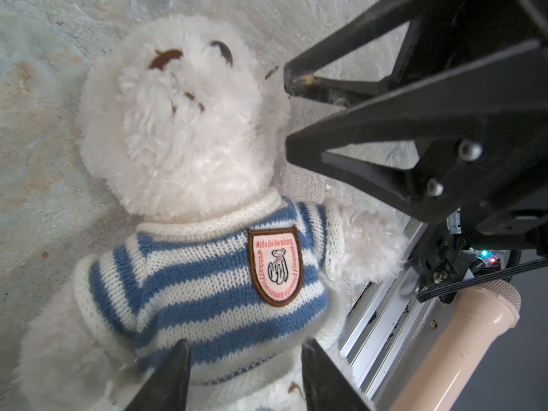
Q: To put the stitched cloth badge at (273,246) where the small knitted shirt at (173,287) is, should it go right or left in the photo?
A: Left
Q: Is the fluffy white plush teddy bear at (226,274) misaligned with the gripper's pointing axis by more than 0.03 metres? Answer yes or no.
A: No
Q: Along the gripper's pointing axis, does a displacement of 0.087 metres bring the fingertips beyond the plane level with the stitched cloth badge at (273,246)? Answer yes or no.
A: Yes
